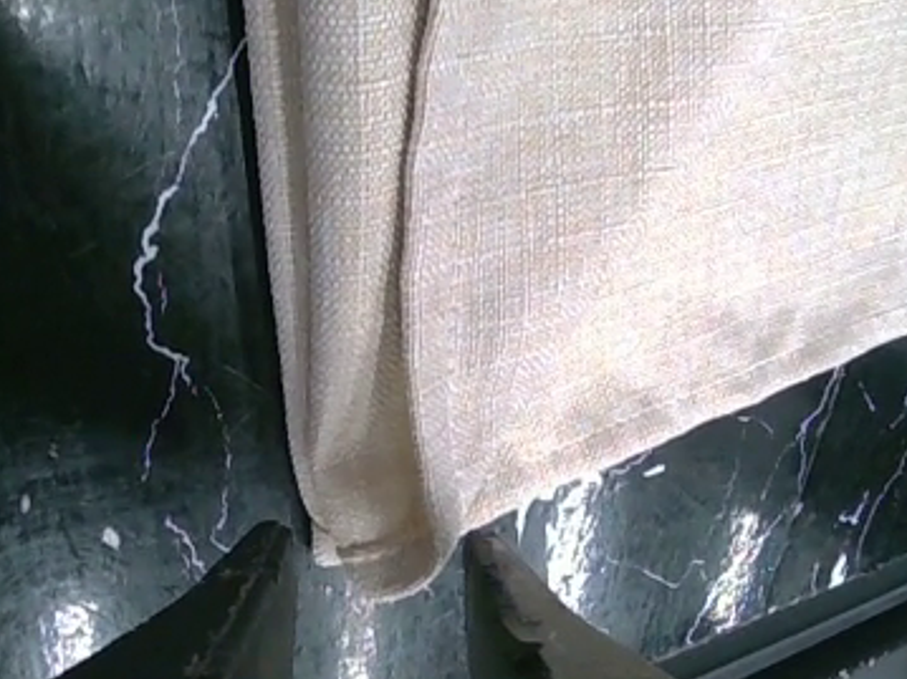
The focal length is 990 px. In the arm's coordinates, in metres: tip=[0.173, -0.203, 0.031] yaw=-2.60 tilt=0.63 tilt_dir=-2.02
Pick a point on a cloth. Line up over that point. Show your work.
Cloth: at (655, 109)
Going straight down, the gripper lands at: (330, 493)
Error right in the image ≈ 0.064 m
Error up in the image ≈ 0.055 m
Image right, in the arm's axes = (cos(yaw), sin(yaw)) = (cos(-2.60), sin(-2.60)) = (-0.857, -0.516)
Image up, in the arm's axes = (-sin(yaw), cos(yaw)) = (0.516, -0.857)
Move = error right * image right + error up * image up = 0.064 * (-0.857, -0.516) + 0.055 * (0.516, -0.857) = (-0.026, -0.080) m
New position = tip + move = (0.173, -0.203) + (-0.026, -0.080) = (0.147, -0.283) m
Distance to move = sqrt((-0.026)^2 + (-0.080)^2) = 0.084 m
Lined up already (within 0.02 m)? 0.084 >= 0.02, so no
